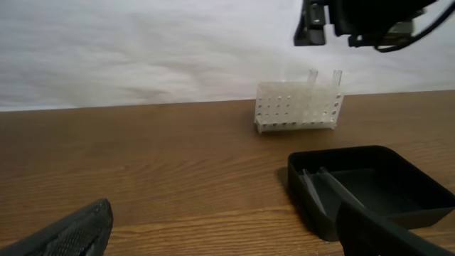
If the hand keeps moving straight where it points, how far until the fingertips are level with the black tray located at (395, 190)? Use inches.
8.1

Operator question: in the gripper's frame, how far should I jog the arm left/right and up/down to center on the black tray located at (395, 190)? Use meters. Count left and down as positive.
-0.258, 0.166

